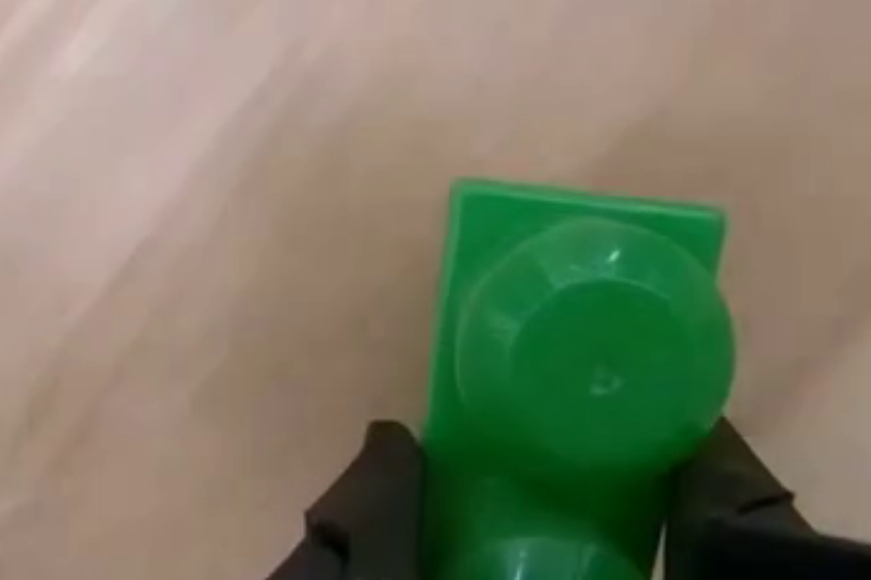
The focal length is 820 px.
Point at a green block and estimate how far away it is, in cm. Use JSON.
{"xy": [586, 330], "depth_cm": 8.6}
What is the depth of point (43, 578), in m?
0.13
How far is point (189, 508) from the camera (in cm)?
13.2
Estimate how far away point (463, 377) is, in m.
0.09
